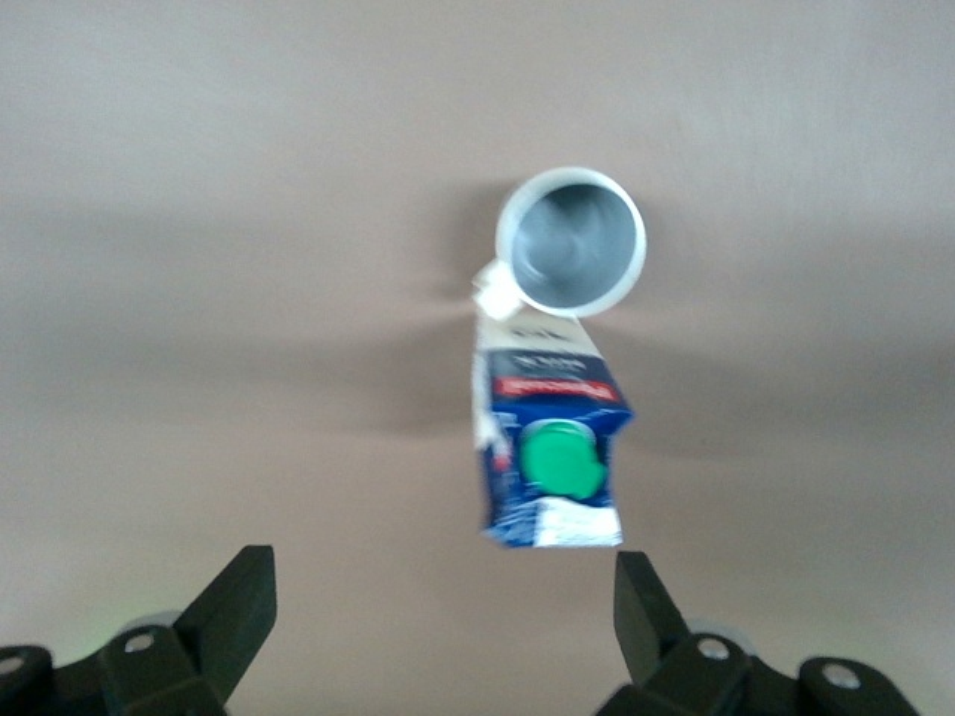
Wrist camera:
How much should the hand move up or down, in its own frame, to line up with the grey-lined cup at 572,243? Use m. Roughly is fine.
Move the gripper 0.13 metres up.
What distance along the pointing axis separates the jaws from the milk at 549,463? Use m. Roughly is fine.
0.10 metres in the pointing direction.
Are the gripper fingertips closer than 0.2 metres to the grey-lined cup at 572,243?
no
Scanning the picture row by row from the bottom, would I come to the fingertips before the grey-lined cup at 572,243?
Yes.
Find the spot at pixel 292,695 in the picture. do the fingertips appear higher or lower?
The fingertips are higher in the picture.
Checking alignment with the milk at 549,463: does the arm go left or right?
Right, I think.
